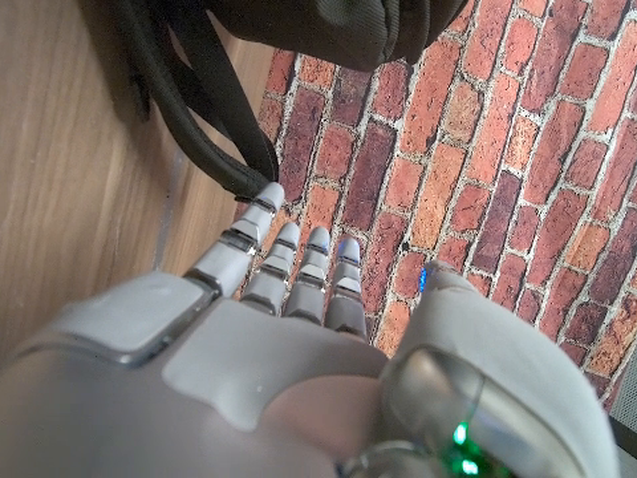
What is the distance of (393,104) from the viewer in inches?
21.03

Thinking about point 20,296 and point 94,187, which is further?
point 94,187

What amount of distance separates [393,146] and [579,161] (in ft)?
1.208

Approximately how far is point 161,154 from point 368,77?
1.335 ft

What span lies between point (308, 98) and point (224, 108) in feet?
1.108

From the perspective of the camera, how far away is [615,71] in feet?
1.746

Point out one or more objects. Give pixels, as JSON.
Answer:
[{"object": "black strap", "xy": [199, 120]}]

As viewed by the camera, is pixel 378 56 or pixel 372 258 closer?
pixel 378 56

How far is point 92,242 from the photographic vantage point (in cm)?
19.1

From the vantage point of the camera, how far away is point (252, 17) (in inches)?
7.14

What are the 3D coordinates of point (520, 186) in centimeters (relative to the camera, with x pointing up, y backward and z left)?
(9.5, -56.8, -40.0)

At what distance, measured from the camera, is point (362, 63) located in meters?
0.200

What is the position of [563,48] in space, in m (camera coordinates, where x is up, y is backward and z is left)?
(0.323, -0.534, -0.452)

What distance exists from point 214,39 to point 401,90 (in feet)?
1.355

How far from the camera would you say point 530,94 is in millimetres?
546

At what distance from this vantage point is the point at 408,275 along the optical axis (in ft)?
1.926

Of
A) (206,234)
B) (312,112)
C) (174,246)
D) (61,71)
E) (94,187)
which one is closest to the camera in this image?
(61,71)

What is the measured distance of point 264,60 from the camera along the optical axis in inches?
18.59
